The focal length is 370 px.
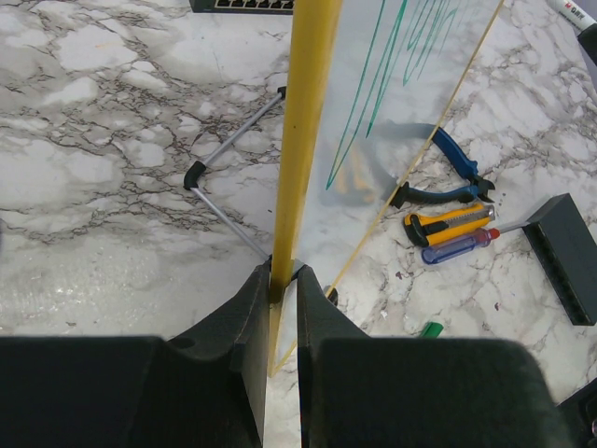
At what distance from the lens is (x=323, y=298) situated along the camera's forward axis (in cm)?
10.6

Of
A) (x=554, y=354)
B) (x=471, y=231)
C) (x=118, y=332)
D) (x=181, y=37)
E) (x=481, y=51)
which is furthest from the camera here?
(x=481, y=51)

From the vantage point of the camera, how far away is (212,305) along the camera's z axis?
294mm

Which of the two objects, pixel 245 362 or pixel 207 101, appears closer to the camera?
pixel 245 362

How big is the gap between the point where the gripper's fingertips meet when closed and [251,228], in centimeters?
18.0

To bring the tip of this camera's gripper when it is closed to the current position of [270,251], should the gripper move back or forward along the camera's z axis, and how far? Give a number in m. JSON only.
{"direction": "forward", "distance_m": 0.177}

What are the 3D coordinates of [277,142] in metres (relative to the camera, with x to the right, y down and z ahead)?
(-0.023, -0.083, 0.354)

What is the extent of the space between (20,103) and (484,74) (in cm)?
56.6

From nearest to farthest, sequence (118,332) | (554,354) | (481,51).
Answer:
(118,332) → (554,354) → (481,51)

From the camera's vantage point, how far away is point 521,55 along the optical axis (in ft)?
1.957

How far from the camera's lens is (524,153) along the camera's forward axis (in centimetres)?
53.6

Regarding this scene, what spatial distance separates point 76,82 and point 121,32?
0.063 metres

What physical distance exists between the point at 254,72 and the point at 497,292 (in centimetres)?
38.0

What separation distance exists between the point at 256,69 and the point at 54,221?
0.744 feet

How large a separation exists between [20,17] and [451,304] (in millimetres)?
475

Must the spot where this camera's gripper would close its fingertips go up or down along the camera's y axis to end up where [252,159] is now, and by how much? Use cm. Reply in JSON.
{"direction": "up", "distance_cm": 8.3}

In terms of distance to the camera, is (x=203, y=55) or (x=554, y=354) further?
(x=554, y=354)

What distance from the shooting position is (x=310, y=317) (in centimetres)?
9.1

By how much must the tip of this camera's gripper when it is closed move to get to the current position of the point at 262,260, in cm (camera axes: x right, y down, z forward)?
(-2.7, 1.0, 17.2)

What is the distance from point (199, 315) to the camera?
0.288 metres

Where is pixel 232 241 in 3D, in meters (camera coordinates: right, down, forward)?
(-0.059, 0.011, 0.313)

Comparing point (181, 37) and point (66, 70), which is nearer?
point (66, 70)

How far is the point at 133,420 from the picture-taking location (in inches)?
1.44

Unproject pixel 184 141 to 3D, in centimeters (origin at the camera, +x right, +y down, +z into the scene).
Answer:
(-10.1, -7.5, 31.4)

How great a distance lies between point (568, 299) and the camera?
1.600 feet

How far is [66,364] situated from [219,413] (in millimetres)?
34

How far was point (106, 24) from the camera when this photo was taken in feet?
1.008
